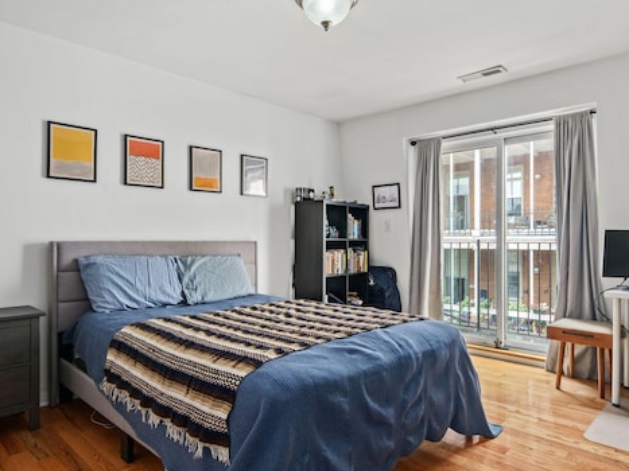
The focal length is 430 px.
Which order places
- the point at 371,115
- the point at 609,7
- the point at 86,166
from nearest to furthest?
the point at 609,7 < the point at 86,166 < the point at 371,115

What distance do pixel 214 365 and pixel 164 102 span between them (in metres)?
2.66

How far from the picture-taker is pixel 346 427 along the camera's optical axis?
5.54ft

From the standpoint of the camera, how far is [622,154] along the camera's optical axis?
3.35 m

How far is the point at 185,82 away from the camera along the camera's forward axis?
381cm

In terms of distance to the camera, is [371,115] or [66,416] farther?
[371,115]

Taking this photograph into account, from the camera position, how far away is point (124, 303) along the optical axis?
9.72 ft

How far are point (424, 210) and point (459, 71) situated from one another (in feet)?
4.82

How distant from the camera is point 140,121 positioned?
11.5 feet

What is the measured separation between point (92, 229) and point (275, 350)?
2.09 metres

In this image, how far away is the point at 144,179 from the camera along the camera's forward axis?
350cm

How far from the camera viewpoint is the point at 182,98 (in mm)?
3785

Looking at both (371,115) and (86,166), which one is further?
(371,115)

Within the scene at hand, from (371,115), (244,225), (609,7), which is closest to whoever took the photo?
(609,7)

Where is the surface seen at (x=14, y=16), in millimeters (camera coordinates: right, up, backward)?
(-1927, 1404, -2765)

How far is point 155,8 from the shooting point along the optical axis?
8.79 ft

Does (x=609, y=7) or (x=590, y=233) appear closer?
(x=609, y=7)

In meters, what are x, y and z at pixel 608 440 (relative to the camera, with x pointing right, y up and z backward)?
(1.66, -1.16, -2.42)

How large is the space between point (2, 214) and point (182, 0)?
1.79 meters

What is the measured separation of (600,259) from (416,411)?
95.3 inches

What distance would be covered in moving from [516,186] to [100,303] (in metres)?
3.78

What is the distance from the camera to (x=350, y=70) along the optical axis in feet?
12.0

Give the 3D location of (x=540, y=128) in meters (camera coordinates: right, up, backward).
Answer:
(2.10, 0.99, -3.98)
